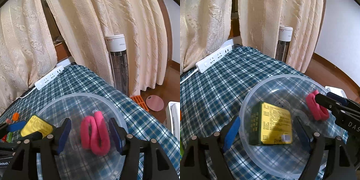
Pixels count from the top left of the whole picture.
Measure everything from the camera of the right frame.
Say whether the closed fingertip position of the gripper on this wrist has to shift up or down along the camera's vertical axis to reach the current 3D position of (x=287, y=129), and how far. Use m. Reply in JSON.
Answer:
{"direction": "down", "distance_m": 0.023}

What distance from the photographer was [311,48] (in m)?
1.067

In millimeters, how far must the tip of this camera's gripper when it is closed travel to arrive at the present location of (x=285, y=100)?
87

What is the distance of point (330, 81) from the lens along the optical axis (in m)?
1.510

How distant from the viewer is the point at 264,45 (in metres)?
0.446

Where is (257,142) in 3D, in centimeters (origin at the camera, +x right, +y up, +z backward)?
(-1.6, -6.9, -9.6)

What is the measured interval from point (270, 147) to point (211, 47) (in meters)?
0.351

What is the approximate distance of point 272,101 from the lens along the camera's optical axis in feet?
0.647

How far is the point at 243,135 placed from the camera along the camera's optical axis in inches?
4.47

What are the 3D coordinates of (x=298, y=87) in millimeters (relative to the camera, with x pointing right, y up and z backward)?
(81, 7, -232)

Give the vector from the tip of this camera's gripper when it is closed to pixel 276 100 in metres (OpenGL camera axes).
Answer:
(0.021, 0.015, -0.070)

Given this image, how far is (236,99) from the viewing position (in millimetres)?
190

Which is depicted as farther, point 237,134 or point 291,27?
point 291,27

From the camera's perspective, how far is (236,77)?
0.239 m

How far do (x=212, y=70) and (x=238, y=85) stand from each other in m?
0.149

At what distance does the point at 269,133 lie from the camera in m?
0.106

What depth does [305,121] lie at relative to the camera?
0.552 ft

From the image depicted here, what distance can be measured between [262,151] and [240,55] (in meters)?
0.348

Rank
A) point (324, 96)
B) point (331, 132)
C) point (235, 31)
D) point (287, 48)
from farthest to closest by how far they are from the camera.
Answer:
1. point (287, 48)
2. point (235, 31)
3. point (331, 132)
4. point (324, 96)

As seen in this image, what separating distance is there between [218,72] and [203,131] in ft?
0.661

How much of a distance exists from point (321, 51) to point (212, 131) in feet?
8.569

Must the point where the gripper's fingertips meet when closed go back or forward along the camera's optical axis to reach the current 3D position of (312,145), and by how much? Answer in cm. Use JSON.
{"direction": "back", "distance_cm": 7.1}

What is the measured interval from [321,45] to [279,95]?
242.6 centimetres

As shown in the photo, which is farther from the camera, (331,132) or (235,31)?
(235,31)

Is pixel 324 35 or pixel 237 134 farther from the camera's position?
pixel 324 35

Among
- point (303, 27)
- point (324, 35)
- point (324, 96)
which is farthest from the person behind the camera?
point (324, 35)

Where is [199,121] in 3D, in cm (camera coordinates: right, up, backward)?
(-16.6, -7.2, -13.9)
